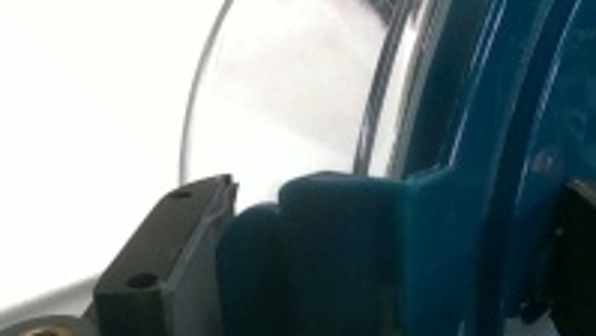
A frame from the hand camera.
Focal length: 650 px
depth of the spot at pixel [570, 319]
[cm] 10.2
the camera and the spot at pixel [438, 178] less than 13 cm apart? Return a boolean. true
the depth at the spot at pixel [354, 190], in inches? 3.2
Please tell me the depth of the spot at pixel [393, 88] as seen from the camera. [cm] 9.2
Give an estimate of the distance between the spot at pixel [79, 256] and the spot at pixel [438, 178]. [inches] 13.6
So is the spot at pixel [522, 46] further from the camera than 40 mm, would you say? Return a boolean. true
